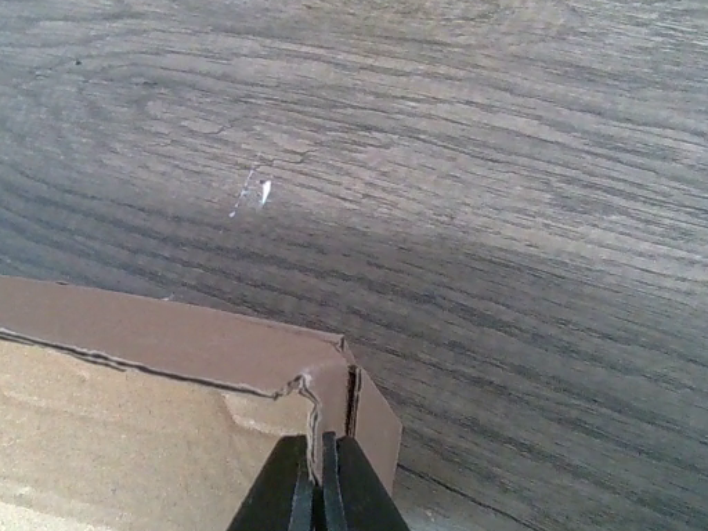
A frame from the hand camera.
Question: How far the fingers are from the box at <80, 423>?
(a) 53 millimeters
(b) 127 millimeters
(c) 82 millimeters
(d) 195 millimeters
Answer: a

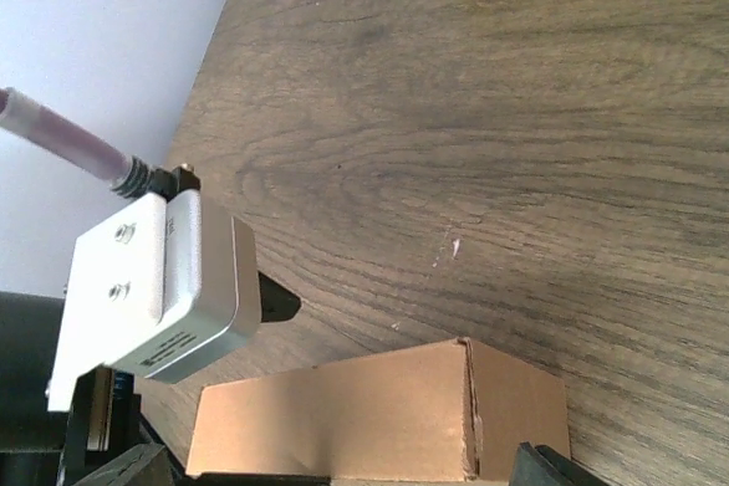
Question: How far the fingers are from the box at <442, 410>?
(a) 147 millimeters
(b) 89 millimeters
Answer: b

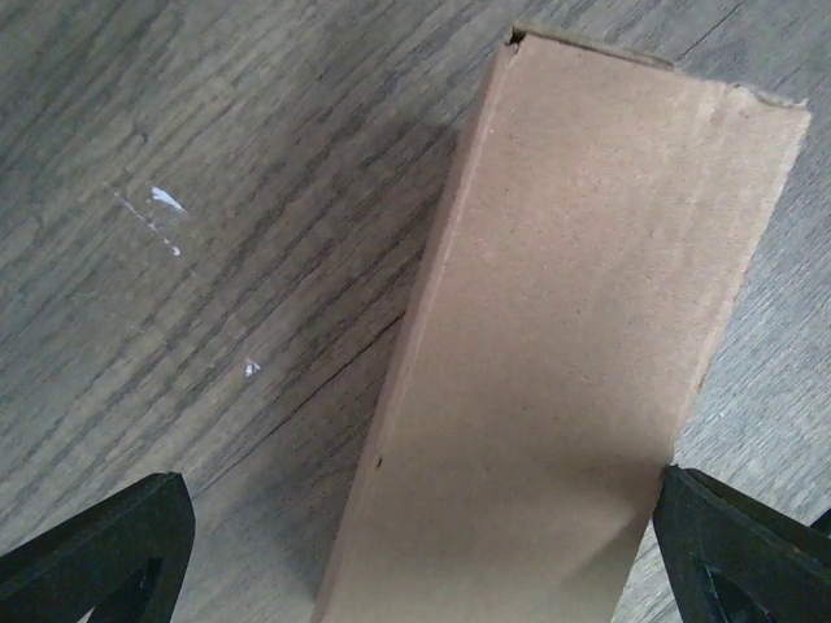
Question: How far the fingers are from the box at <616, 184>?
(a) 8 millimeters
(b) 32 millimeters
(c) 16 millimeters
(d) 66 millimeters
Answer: d

